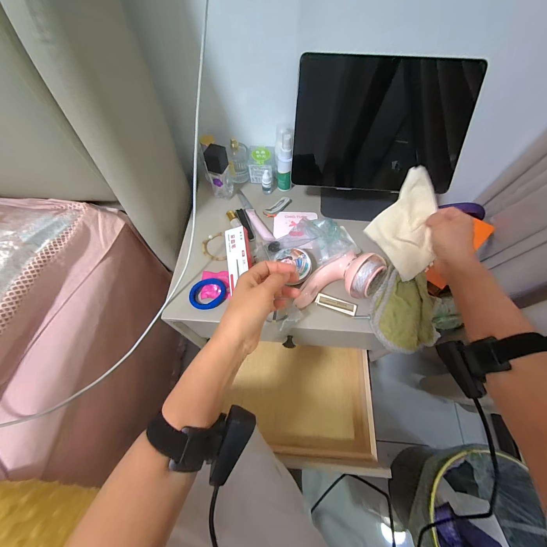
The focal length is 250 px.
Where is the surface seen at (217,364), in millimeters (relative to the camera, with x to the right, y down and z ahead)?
(-55, 89, 245)

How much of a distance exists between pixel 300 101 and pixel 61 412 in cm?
60.1

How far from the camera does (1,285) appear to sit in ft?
1.120

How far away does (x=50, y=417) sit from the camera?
34.9cm

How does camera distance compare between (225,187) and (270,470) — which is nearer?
(270,470)

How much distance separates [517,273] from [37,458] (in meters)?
0.897

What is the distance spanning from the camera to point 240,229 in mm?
459

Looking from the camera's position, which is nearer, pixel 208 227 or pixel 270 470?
pixel 270 470

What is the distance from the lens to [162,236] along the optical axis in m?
0.484

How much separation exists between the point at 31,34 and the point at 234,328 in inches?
13.25

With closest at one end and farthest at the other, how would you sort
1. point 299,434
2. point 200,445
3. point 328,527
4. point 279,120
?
point 200,445 → point 279,120 → point 299,434 → point 328,527

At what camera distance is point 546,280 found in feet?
1.602

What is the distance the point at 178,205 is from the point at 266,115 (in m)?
0.254

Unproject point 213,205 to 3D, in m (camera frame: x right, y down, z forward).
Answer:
(-0.126, -0.143, 0.527)

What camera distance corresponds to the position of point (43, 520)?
0.969 ft

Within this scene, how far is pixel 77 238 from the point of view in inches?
15.96

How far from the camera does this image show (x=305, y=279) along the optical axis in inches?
16.52

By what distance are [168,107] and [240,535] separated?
2.027 feet

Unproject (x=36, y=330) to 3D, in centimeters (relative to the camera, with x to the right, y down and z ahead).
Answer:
(-35.3, 8.5, 37.3)

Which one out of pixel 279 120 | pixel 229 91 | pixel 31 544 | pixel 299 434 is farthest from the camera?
pixel 299 434

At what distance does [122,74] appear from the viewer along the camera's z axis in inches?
13.86

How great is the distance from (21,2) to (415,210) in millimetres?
497

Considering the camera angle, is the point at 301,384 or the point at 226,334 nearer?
the point at 226,334
